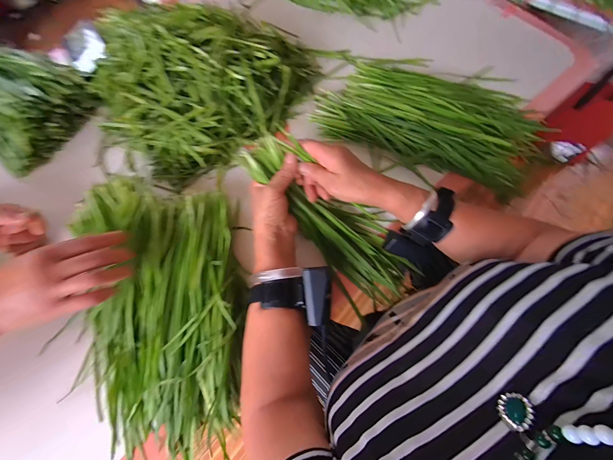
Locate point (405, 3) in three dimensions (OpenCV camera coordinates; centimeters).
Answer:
(21.9, -50.0, 58.2)

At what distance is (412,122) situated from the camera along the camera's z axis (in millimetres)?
428

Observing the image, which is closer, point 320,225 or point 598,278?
point 598,278

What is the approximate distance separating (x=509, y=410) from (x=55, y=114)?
2.356ft

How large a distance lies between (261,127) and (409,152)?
0.25 m

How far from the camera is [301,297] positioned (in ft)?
1.05

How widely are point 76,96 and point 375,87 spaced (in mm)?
541

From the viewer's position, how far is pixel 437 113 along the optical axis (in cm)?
43.7

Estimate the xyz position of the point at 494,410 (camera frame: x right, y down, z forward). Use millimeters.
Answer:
(129, 124, 180)

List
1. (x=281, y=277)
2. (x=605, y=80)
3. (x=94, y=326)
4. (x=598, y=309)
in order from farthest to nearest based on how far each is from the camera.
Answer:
(x=605, y=80) > (x=94, y=326) > (x=281, y=277) > (x=598, y=309)

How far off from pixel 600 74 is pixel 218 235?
1363 millimetres

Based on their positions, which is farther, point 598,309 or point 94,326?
point 94,326

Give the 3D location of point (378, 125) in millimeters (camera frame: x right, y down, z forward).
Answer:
(117, -171, 430)

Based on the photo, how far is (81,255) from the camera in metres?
0.28

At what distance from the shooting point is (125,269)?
1.017ft

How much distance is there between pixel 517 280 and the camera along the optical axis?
0.22 meters

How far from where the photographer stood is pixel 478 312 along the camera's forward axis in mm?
224

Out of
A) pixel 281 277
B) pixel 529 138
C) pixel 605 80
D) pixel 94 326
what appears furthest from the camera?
pixel 605 80

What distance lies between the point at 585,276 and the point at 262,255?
29.6 cm

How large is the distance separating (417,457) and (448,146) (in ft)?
1.33

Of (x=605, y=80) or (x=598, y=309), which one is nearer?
(x=598, y=309)

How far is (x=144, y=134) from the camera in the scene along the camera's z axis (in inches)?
16.55

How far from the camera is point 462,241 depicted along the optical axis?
33.9 cm
